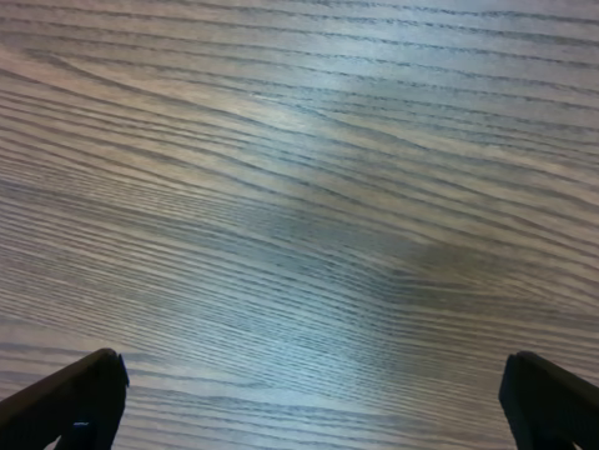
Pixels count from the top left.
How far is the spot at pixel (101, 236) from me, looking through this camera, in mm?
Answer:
I'd estimate 237 millimeters.
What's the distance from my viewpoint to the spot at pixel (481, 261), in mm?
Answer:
208 millimeters.
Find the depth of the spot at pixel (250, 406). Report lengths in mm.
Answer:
The camera is 254 millimeters from the spot at pixel (250, 406).
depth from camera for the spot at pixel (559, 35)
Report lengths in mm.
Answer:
The camera is 176 millimeters from the spot at pixel (559, 35).
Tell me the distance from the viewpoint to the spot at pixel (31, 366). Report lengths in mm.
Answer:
It's 271 millimeters away.
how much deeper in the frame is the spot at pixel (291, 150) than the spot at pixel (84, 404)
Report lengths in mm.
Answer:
By about 128 millimeters.
